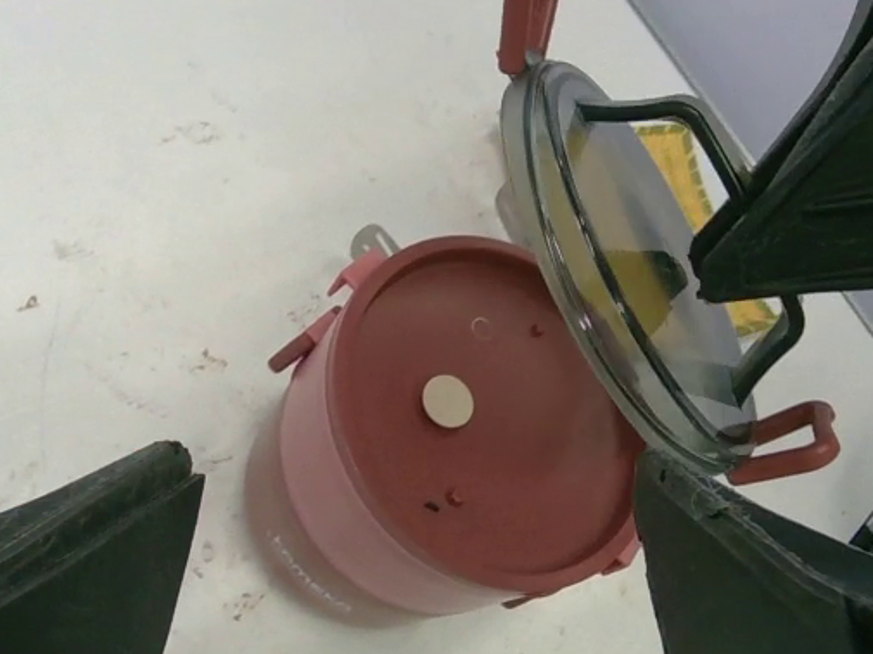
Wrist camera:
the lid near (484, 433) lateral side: Right.
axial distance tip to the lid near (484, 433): 8.5 cm.
